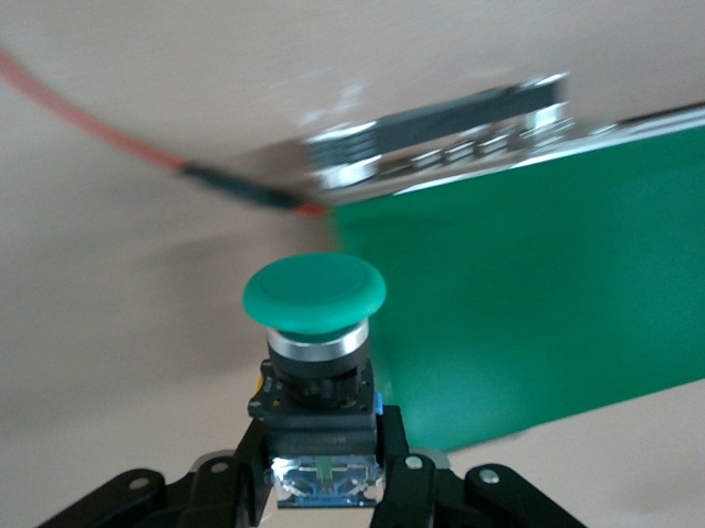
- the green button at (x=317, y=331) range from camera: 10.5 centimetres.
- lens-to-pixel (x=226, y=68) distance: 20.2 centimetres.
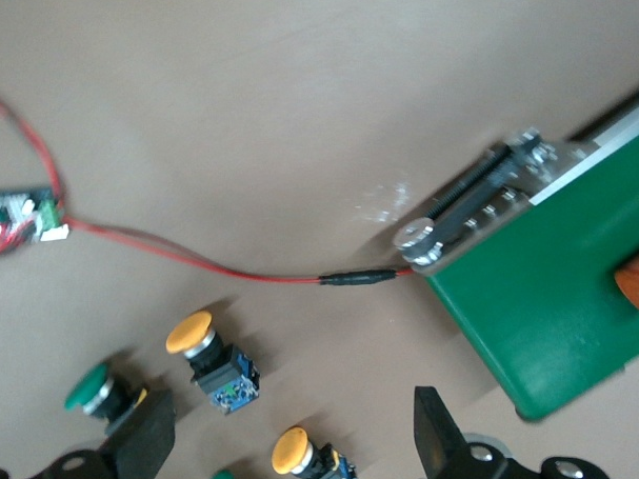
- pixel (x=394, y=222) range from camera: 31.8 centimetres.
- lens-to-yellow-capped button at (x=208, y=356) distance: 30.5 centimetres.
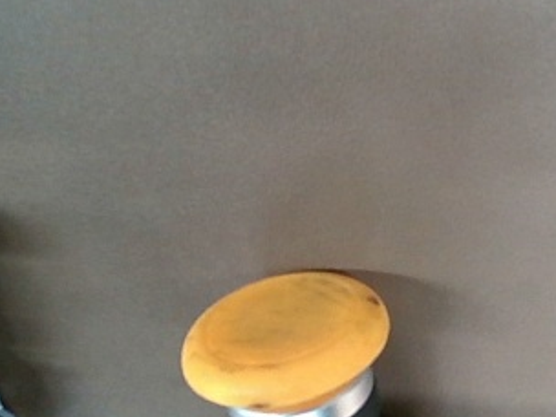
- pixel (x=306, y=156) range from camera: 13.8 centimetres.
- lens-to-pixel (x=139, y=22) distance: 13.5 centimetres.
